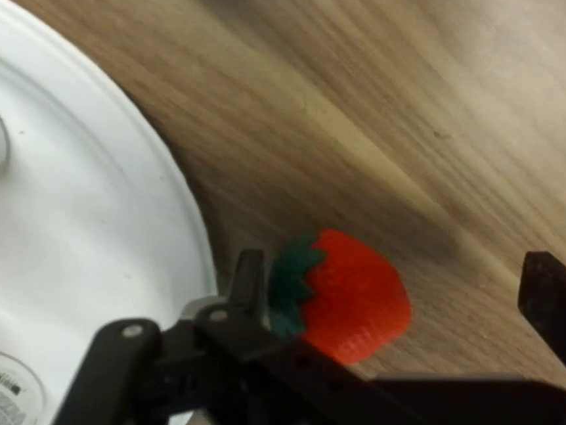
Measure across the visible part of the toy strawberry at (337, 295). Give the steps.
Physical size ~ 4.9 cm
Endpoints: (272, 267), (407, 326)
Apparent size = sqrt((407 - 272)**2 + (326 - 267)**2) = 147 px
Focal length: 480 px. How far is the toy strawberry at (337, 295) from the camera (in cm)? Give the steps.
Distance = focal length * physical size / apparent size = 480 * 4.9 / 147 = 16.0 cm
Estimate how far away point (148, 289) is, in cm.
17.9
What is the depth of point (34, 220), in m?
0.173
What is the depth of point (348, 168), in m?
0.175
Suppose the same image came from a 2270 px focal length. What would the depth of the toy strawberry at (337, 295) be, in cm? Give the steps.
Distance = focal length * physical size / apparent size = 2270 * 4.9 / 147 = 75.7 cm
